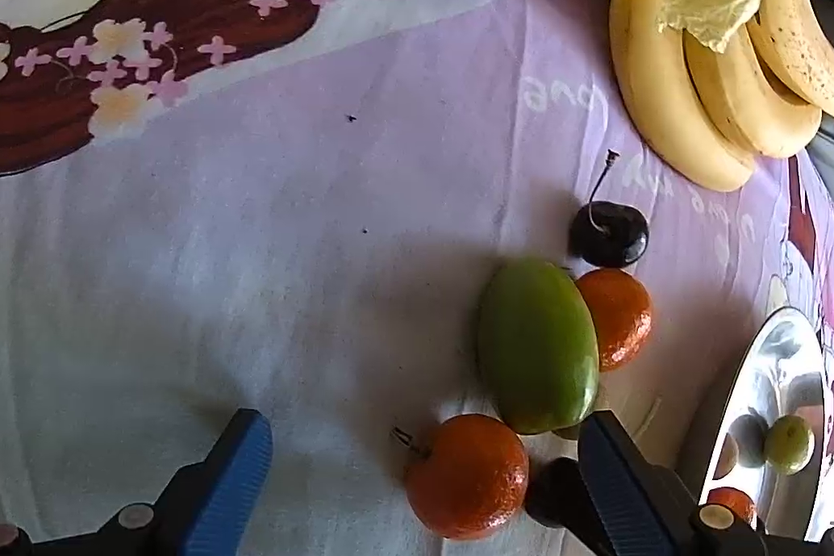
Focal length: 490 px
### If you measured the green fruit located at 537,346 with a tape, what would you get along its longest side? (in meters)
0.053 m

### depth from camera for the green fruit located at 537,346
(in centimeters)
13.7 cm

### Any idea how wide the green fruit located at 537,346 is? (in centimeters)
3.5 cm

